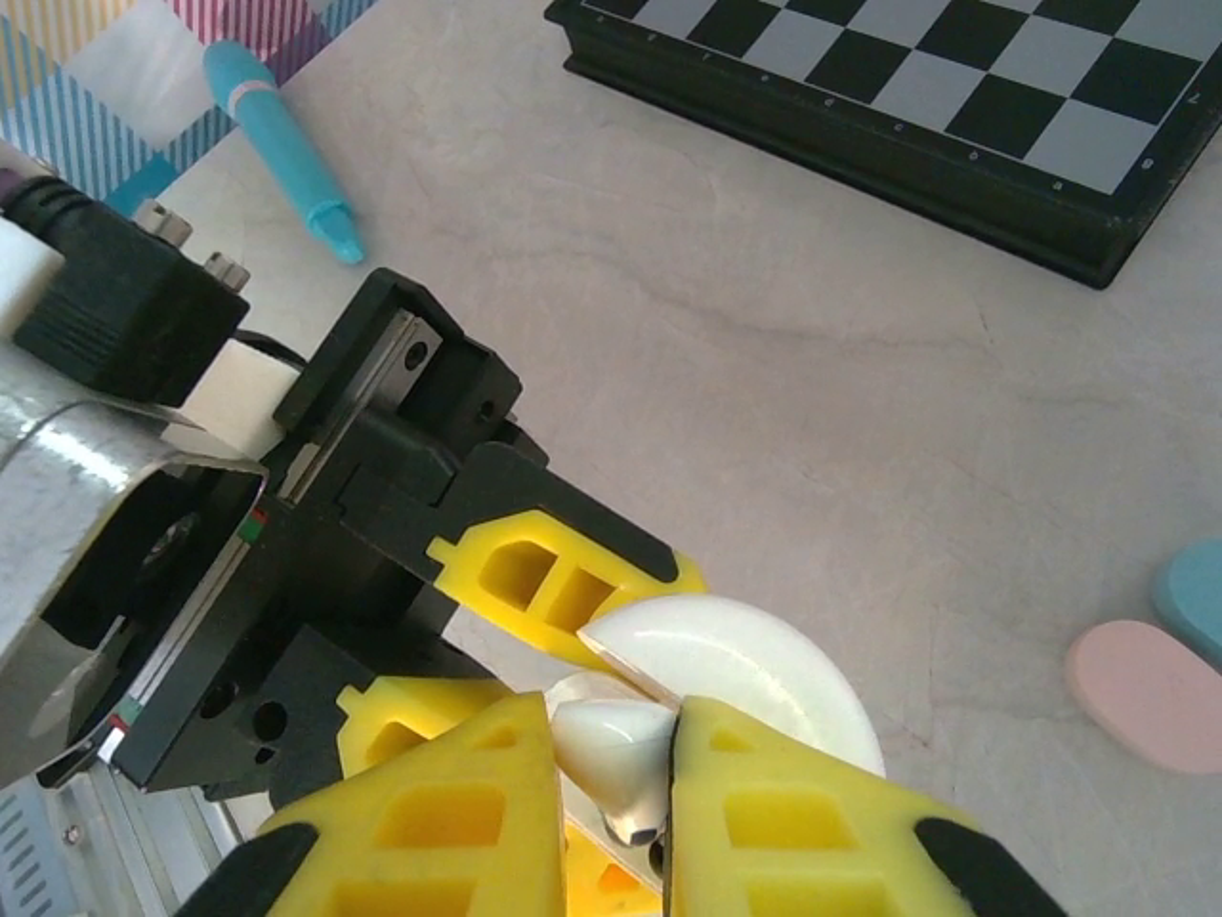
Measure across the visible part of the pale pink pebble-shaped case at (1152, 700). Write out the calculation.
Physical span ≈ 4.3 cm
Endpoints: (1122, 741), (1191, 650)
Span in the image = √((1191 − 1122)² + (741 − 650)²) = 114 px
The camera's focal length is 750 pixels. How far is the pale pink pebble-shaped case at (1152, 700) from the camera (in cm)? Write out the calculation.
Depth = focal length × physical span ÷ span in the image = 750 × 4.3 ÷ 114 = 28.3 cm
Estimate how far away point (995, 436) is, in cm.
34.6
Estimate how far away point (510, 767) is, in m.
0.07
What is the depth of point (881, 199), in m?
0.41
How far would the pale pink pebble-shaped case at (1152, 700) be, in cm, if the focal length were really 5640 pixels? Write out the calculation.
Depth = focal length × physical span ÷ span in the image = 5640 × 4.3 ÷ 114 = 212.7 cm
